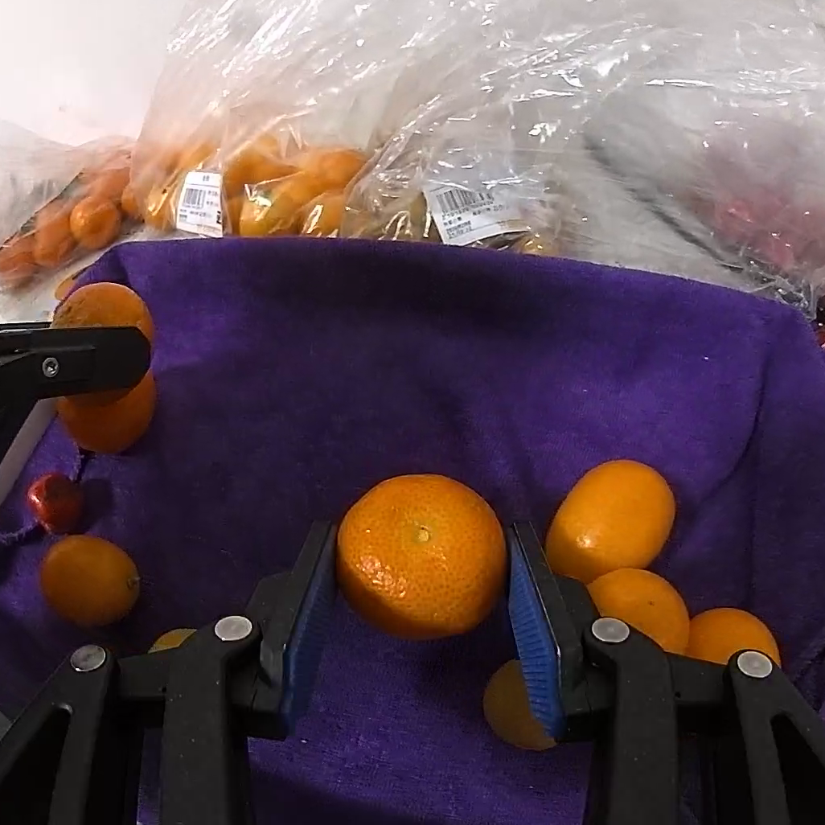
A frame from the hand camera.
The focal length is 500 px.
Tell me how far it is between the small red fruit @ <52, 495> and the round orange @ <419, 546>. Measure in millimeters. around 145 millimeters
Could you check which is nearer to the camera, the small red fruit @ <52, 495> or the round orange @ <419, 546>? the round orange
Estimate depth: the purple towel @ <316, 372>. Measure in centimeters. around 18.9 centimeters
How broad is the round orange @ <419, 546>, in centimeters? around 3.7 centimeters
